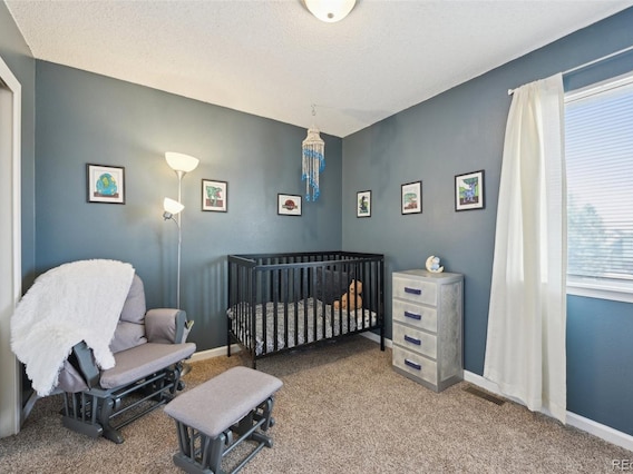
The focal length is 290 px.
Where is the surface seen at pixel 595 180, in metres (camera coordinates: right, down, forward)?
(1.80, -0.36, 1.78)

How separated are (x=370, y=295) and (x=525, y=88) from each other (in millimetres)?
2211

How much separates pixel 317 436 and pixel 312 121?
3064mm

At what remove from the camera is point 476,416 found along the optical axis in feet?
6.31

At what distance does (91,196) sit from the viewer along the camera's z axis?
8.20 ft

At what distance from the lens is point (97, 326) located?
1.98 metres

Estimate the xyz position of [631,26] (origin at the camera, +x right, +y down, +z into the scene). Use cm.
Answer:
(182, -122, 158)

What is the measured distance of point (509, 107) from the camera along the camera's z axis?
84.1 inches

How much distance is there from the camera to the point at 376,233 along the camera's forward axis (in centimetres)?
348

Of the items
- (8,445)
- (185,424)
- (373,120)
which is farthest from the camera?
(373,120)

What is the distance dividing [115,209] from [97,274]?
704 millimetres

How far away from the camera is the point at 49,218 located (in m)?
2.35

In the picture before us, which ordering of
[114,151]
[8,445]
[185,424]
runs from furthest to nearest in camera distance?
[114,151] > [8,445] > [185,424]

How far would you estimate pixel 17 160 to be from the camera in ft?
6.19

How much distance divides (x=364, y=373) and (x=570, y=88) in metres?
2.65

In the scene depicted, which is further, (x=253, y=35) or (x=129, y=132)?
(x=129, y=132)

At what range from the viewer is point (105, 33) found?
1996 mm

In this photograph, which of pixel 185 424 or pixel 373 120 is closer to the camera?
pixel 185 424

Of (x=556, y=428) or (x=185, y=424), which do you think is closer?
(x=185, y=424)

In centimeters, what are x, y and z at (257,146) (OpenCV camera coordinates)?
(-65, -102, 328)

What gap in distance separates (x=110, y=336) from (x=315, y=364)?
1672 mm

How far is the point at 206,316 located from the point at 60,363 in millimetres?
1328

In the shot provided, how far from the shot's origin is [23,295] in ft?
6.58
